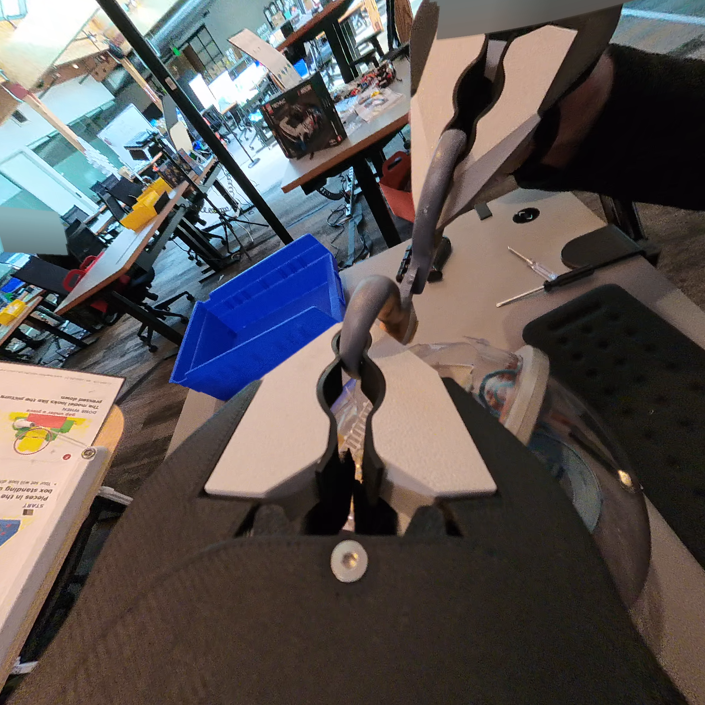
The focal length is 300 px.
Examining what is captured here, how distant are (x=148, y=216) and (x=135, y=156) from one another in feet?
2.28

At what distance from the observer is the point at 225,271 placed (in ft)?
9.95

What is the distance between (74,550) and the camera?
1.04m

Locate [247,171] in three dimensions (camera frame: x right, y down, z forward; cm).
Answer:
(-174.6, -300.7, 496.2)

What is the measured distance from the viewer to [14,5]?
429.2 centimetres

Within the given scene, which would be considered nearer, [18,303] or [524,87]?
[524,87]

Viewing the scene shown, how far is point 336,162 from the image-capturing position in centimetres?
136.4

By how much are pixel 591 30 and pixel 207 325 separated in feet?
2.06

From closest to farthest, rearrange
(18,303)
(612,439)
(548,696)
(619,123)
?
1. (548,696)
2. (619,123)
3. (612,439)
4. (18,303)

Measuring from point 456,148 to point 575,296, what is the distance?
0.30 meters

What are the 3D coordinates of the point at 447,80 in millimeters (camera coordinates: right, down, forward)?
(45, -129, 142)

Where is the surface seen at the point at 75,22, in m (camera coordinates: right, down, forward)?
(-4.057, -4.825, 4.360)

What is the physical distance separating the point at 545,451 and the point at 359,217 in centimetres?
231.8

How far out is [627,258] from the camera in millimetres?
344

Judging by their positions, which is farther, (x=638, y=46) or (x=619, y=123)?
(x=638, y=46)

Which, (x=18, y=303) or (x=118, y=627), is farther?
(x=18, y=303)

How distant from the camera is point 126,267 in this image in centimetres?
178.5

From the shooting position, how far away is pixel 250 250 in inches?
118.24

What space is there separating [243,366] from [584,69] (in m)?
0.47

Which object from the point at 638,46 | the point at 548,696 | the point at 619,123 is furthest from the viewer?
the point at 638,46

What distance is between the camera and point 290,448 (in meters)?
0.07

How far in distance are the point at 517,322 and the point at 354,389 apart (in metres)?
0.22

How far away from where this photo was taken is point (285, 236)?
4.881ft
